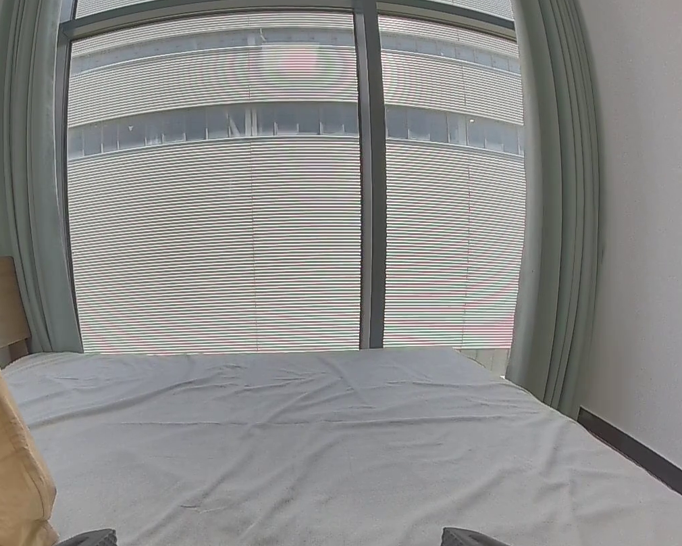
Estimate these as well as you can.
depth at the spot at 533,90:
1.5 m
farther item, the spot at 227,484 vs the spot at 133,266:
The spot at 133,266
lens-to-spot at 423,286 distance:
1.6 m
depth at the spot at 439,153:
1.6 m
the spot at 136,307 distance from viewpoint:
1.4 m
